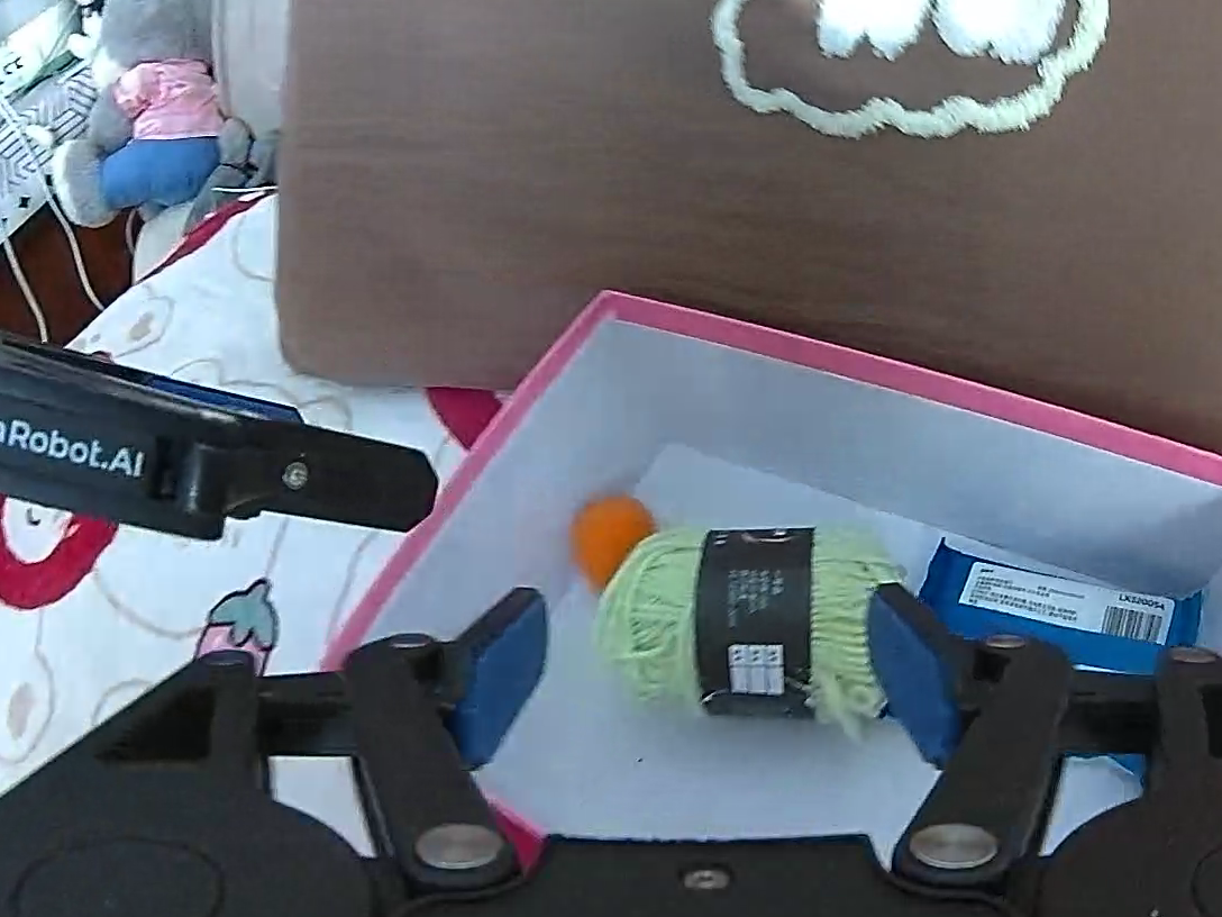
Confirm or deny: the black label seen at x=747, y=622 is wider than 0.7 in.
Yes
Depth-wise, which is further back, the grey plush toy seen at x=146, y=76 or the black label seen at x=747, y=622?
My answer is the grey plush toy.
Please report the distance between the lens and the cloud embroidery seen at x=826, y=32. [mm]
It's roughly 280 mm from the lens.
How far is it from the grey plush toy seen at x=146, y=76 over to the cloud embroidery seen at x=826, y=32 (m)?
It comes to 0.971 m.
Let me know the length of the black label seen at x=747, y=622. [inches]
It's 2.8 in long.
